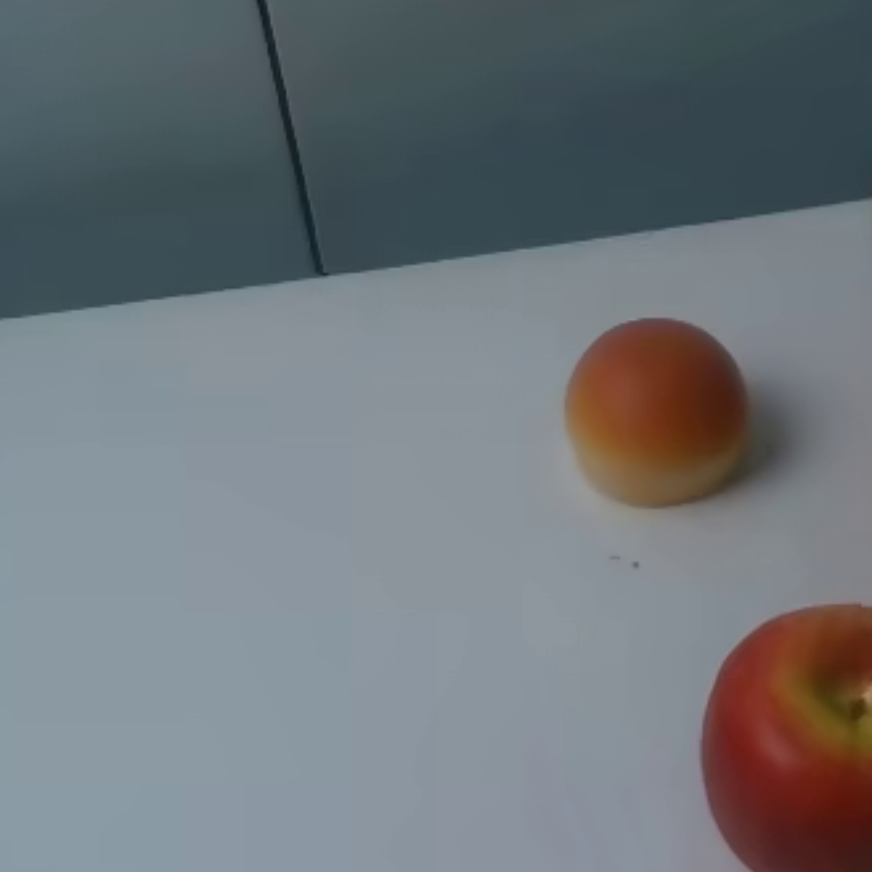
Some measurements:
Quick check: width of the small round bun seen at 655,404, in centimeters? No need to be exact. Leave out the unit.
7

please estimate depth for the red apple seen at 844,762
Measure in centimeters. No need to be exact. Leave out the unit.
44

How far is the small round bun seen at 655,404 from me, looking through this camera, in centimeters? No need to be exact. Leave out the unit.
57

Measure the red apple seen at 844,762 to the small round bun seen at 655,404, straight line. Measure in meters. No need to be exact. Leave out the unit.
0.17

